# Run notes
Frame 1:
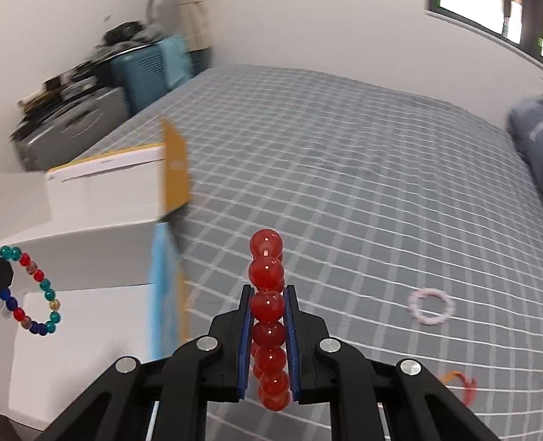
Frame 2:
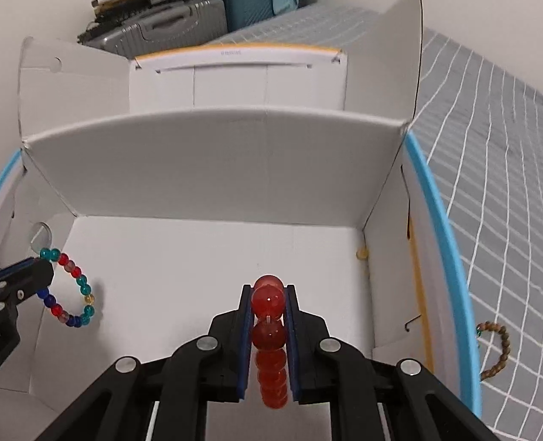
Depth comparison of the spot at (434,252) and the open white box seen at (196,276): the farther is the open white box seen at (196,276).
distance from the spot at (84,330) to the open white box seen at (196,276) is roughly 12.6 centimeters
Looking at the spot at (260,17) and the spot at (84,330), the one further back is the spot at (260,17).
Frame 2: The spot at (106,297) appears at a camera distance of 20.2 centimeters.
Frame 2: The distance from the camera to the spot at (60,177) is 20.1 centimeters.
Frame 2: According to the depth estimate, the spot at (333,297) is 20.6 centimeters from the camera.
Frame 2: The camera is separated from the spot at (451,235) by 10.5 centimeters.
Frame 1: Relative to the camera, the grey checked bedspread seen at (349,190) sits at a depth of 52.4 centimeters.
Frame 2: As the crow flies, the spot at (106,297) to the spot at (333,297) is 20.6 centimeters.
